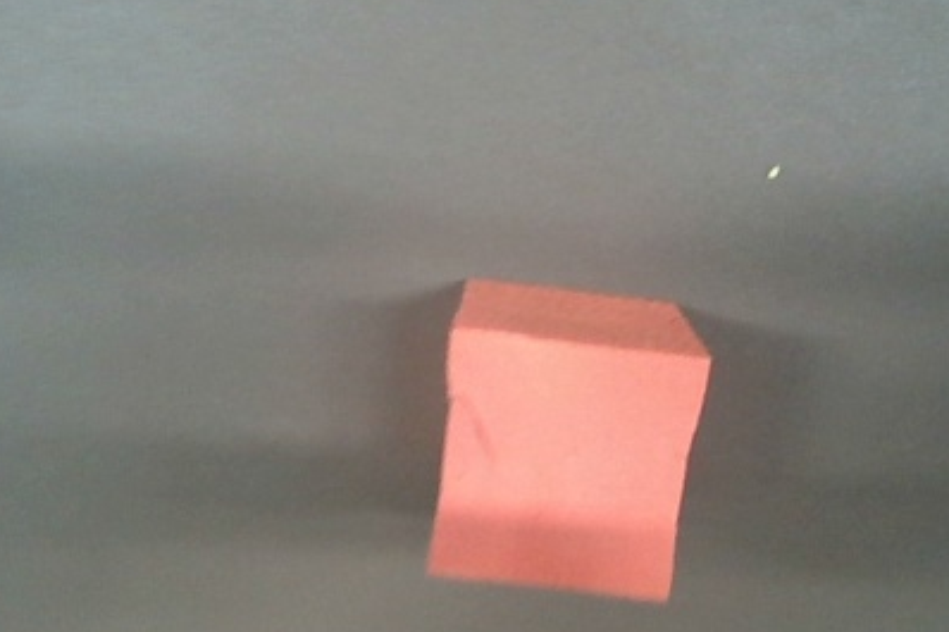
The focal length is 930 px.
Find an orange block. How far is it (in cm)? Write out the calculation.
Pixel: (578, 389)
Opposite edges: (446, 426), (688, 454)
Apparent span = √((688 − 446)² + (454 − 426)²) = 244 px
Physical span ≈ 5.5 cm
Distance from the camera = focal length × physical span / apparent span = 930 × 5.5 / 244 = 21.0 cm
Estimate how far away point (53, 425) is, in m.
0.276
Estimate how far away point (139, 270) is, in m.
0.261
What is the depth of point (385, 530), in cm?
28.1
